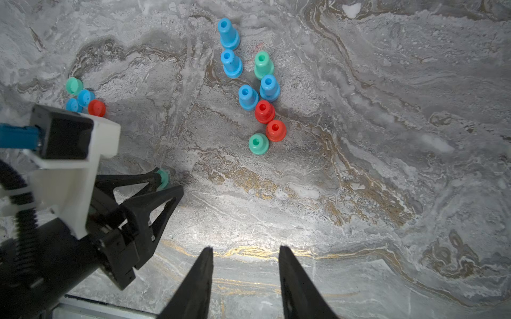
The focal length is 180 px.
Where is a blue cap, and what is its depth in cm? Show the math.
Location: (249, 96)
Edge pixels: (248, 85), (248, 110)
Apparent size = 110 - 85 = 25 px
Actual size ~ 3.1 cm
Depth = focal length * actual size / apparent size = 180 * 3.1 / 25 = 22.3 cm
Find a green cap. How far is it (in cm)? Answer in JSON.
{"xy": [265, 68], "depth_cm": 21.5}
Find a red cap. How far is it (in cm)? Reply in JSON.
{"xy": [275, 127], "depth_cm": 21.2}
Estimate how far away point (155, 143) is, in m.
0.272
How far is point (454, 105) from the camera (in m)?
0.202
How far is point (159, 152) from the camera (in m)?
0.271
